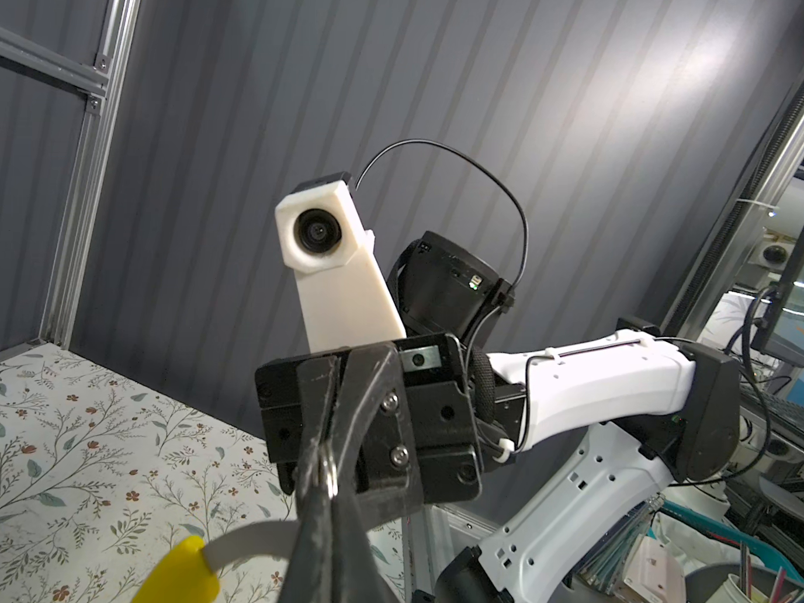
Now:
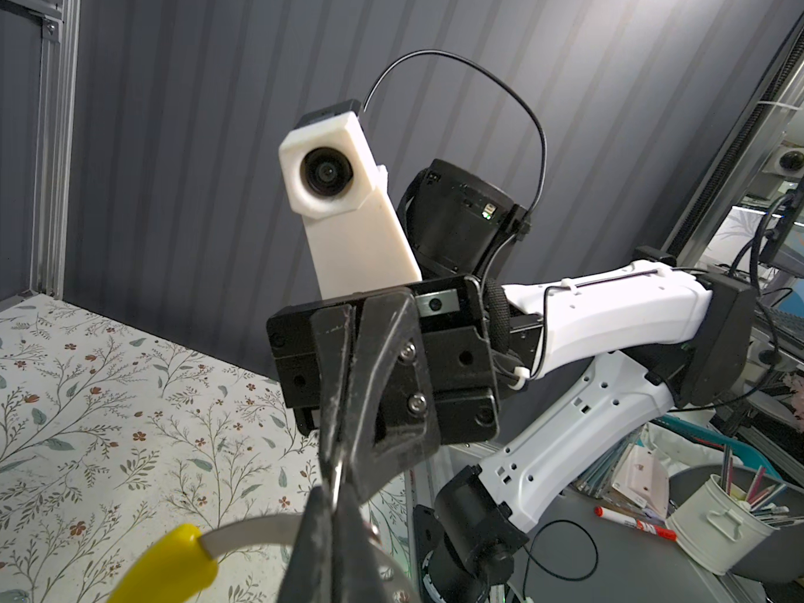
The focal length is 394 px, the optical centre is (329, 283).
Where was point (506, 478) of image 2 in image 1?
[507, 562]
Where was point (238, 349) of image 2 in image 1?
[237, 409]
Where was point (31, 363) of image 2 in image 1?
[32, 412]
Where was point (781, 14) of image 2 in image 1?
[750, 125]
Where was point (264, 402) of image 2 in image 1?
[261, 467]
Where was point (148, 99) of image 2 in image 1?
[173, 168]
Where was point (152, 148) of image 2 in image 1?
[172, 211]
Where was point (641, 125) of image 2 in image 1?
[631, 214]
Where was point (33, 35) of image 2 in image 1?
[78, 109]
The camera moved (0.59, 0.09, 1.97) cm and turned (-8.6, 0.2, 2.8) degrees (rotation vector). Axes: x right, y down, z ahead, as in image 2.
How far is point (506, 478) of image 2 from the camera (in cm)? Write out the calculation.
Match in image 1: (507, 562)
Lens distortion: small, but non-square pixels can throw off triangulation
Estimated depth ≈ 41.7 cm
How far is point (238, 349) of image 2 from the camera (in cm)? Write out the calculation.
Match in image 1: (237, 409)
Lens distortion: small
Corrected for the turn = (237, 409) rotated by (8.6, -0.2, -2.8) degrees = (244, 351)
Shift in x = 244 − 238 = 6 px, too small to triangulate
Estimated depth ≈ 77.3 cm
